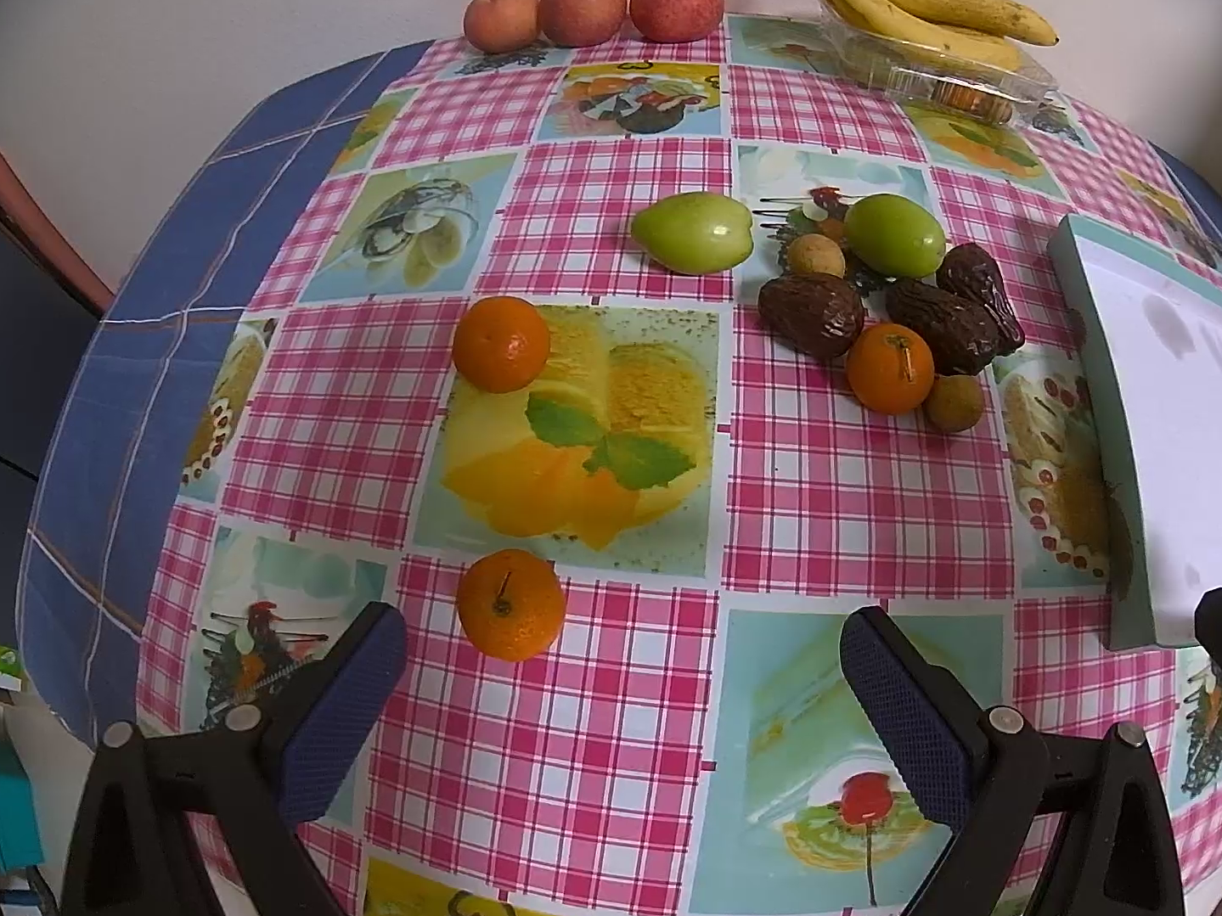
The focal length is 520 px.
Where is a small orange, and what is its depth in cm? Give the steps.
Position in the image: (509, 597)
Endpoints: (493, 553), (528, 658)
Size in pixels = sqrt((528 - 493)^2 + (658 - 553)^2) = 111 px
Actual size: about 3.5 cm
Depth = focal length * actual size / size in pixels = 520 * 3.5 / 111 = 16.4 cm
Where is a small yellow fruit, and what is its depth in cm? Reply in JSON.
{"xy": [952, 409], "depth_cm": 17.4}
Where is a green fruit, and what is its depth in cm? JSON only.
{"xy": [693, 233], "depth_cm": 20.2}
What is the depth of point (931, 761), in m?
0.063
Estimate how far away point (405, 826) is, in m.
0.148
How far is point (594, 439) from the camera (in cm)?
20.3
